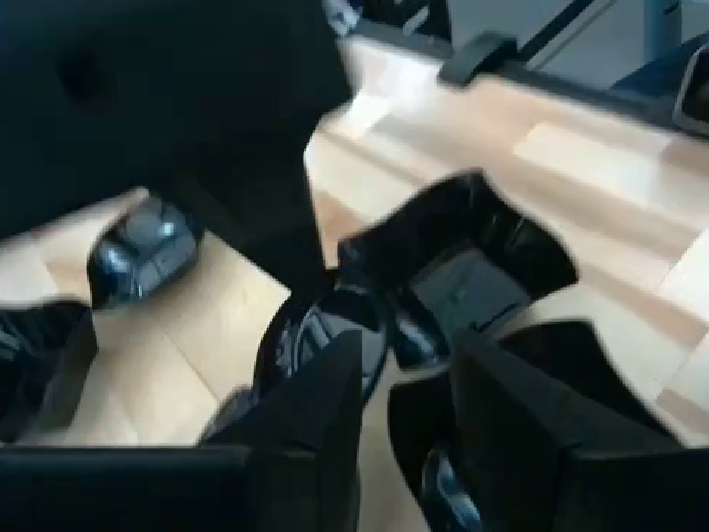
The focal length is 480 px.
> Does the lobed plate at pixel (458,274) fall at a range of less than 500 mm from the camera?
Yes
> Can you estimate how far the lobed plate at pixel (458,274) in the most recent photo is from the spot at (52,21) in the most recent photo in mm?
About 215 mm
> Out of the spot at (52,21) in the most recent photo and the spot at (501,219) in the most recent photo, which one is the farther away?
The spot at (501,219) in the most recent photo
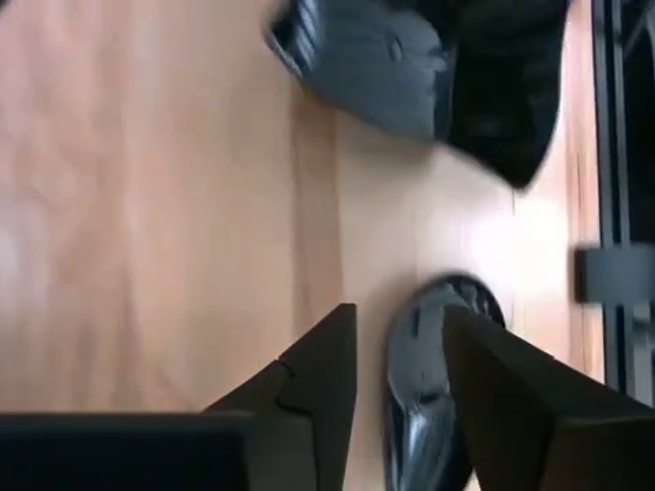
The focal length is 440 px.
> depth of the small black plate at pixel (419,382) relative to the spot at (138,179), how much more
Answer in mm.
About 30 mm
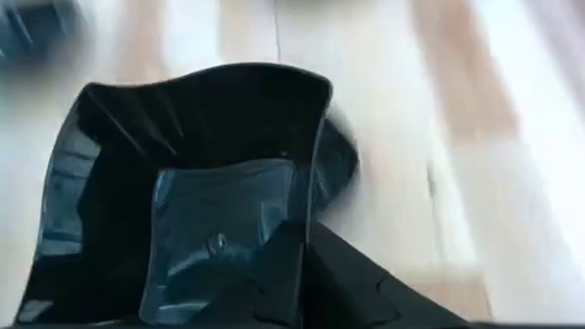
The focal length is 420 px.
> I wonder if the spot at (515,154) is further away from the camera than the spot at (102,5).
No
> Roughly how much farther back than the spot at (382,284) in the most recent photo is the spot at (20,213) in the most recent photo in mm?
About 164 mm
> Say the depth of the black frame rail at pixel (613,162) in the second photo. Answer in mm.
About 193 mm
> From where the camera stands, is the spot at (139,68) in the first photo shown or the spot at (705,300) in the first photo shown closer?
The spot at (139,68) in the first photo shown
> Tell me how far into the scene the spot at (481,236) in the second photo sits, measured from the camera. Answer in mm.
About 160 mm
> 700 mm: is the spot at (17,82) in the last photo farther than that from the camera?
No
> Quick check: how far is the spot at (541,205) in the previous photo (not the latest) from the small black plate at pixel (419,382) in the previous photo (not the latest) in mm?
About 88 mm
